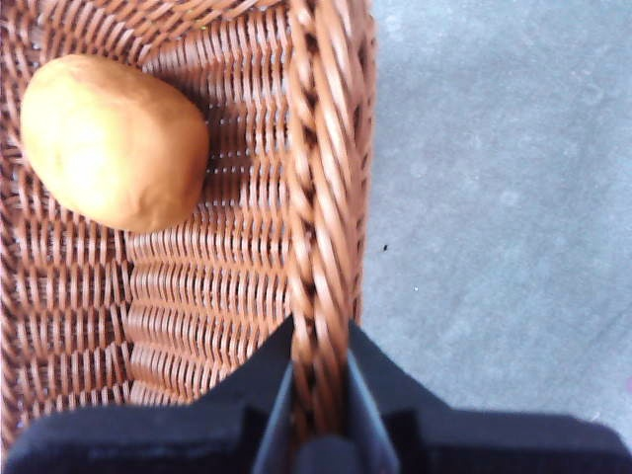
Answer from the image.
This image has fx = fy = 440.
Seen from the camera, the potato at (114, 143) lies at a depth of 144 mm.
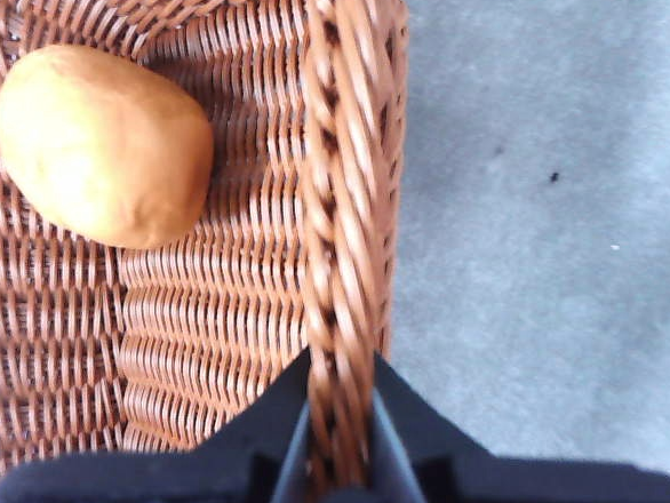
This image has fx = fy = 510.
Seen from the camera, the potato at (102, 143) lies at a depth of 150 mm.
